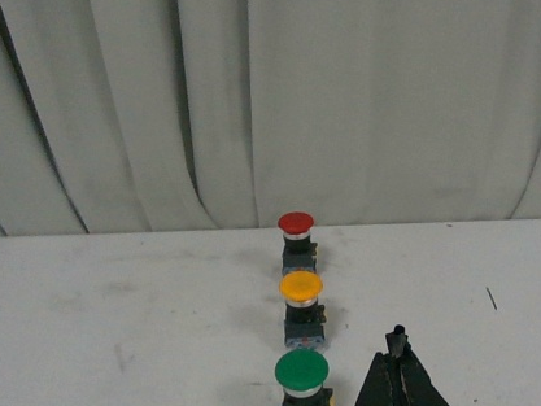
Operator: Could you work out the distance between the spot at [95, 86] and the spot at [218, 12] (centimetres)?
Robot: 16.5
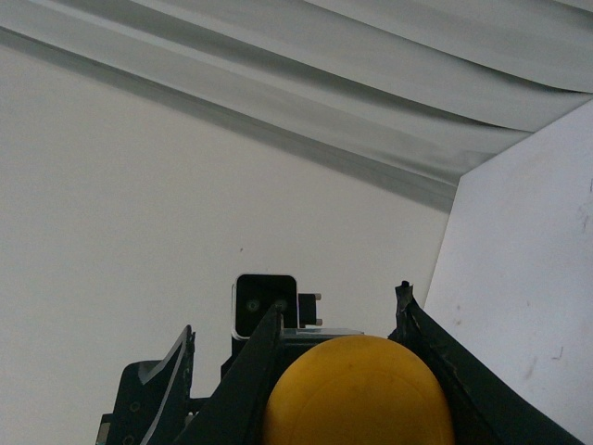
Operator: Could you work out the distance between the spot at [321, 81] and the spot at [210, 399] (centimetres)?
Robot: 61.1
